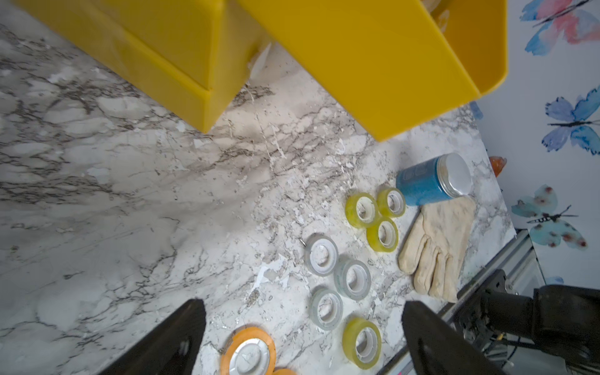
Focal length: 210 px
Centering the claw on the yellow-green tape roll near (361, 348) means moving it 7.6 cm right and 20.4 cm down.
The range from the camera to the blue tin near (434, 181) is 30.6 cm.
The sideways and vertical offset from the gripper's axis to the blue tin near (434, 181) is 19.2 cm right and 3.8 cm down.
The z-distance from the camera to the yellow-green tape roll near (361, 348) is 27.2 cm.
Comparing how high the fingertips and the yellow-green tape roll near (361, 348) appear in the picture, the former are higher.
